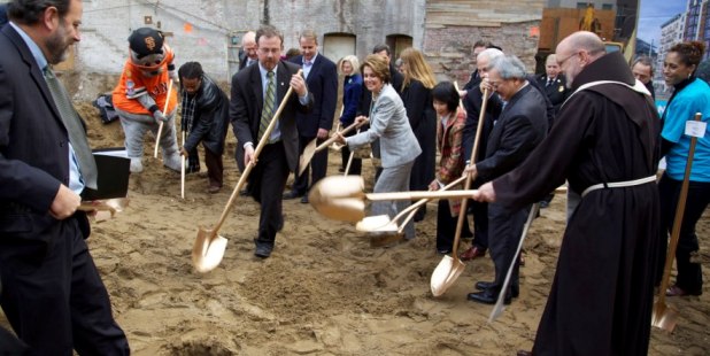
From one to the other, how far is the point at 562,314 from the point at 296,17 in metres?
11.9

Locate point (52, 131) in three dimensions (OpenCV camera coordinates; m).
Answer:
(-1.32, -0.20, 2.42)

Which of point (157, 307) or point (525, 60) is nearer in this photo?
point (157, 307)

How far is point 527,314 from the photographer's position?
14.2 ft

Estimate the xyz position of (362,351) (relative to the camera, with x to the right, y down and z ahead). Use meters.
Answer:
(0.05, 1.16, 3.68)

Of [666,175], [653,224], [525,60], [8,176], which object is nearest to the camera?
[8,176]

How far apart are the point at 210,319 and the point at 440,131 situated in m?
2.65

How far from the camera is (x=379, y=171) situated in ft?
19.8

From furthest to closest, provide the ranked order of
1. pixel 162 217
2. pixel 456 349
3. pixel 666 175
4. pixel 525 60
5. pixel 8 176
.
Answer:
pixel 525 60
pixel 162 217
pixel 666 175
pixel 456 349
pixel 8 176

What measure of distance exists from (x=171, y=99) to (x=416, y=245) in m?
3.83

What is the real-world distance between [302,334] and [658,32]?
27.3 ft

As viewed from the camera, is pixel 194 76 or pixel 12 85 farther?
pixel 194 76

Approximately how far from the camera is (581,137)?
9.26 feet

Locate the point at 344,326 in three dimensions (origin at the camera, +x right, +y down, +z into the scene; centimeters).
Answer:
(-8, 107, 400)

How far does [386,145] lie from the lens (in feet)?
17.4

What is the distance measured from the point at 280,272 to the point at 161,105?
3478 mm

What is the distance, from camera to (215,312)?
4.12m

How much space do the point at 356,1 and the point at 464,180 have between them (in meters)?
10.2

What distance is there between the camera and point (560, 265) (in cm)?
301

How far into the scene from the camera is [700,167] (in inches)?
172

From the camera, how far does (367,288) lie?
15.4ft

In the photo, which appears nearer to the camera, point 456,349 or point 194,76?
point 456,349

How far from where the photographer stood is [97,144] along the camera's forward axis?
8789 millimetres
